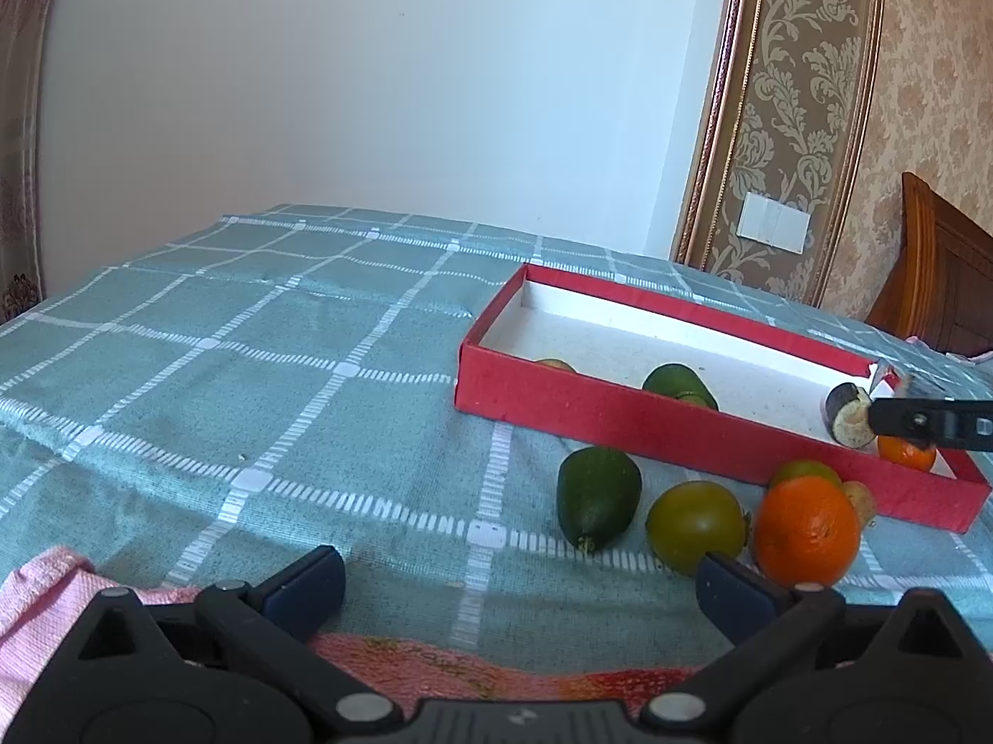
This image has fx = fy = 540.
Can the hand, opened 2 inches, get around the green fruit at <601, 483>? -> yep
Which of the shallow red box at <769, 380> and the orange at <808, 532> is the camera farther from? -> shallow red box
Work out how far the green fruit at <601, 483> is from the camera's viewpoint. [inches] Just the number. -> 7.2
